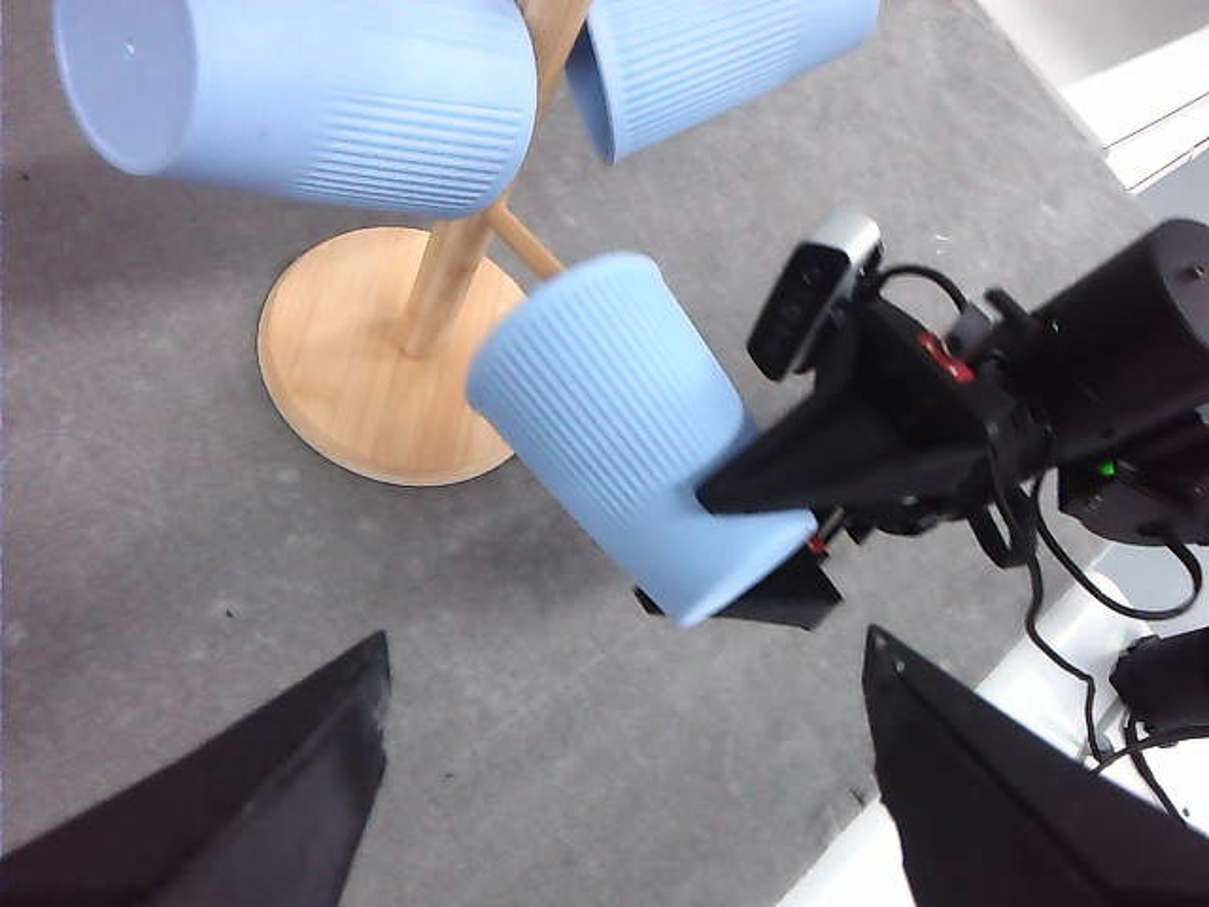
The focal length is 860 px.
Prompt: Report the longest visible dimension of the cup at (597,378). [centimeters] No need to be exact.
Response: 11

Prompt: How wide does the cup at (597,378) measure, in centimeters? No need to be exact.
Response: 7

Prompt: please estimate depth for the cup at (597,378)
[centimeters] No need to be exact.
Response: 25

